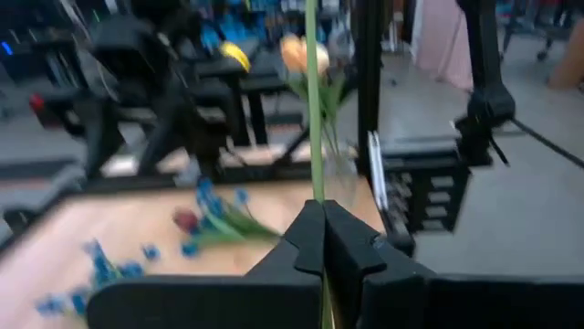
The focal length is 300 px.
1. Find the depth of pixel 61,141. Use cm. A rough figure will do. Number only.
322
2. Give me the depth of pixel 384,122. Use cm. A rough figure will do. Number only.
287
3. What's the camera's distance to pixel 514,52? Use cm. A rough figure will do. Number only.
444
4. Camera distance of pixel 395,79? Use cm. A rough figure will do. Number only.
392
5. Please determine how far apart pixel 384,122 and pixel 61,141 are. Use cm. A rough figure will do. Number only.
346
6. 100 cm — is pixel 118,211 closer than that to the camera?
yes
